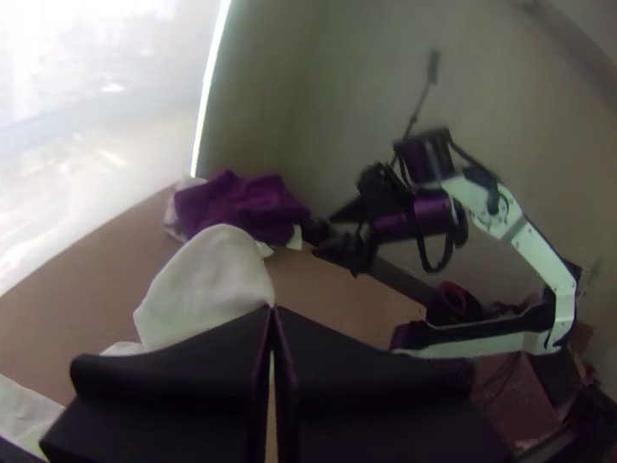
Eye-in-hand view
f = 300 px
range to the surface at (x=30, y=226) - 51.2 cm.
the surface at (x=68, y=317) z-depth - 36.4 cm.
the surface at (x=266, y=234) depth value - 64.1 cm.
the surface at (x=68, y=317) → the surface at (x=30, y=226) length - 38.2 cm.
farther item, the surface at (x=106, y=248) vs the surface at (x=339, y=67) - The surface at (x=339, y=67).
distance from the surface at (x=339, y=67) to the surface at (x=67, y=174) - 156.4 cm.
the surface at (x=287, y=40) z distance from camera - 129.2 cm.
